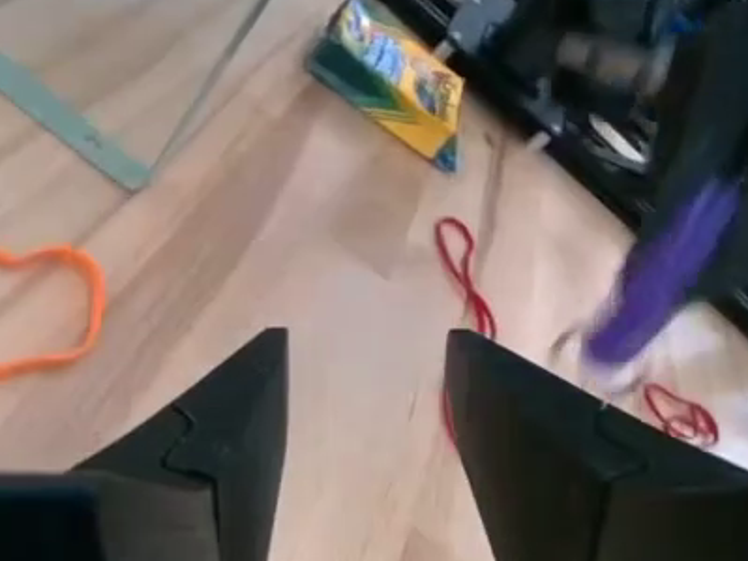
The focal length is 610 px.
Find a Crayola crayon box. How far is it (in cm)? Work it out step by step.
Location: (372, 62)
Edge pixels: (325, 29), (457, 125)
Size in the image = sqrt((457 - 325)^2 + (125 - 29)^2) = 163 px
Physical size: about 10.1 cm
Distance = focal length * physical size / size in the image = 610 * 10.1 / 163 = 37.8 cm
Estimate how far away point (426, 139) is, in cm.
37.9
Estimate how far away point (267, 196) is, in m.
0.282
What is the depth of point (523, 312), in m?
0.354
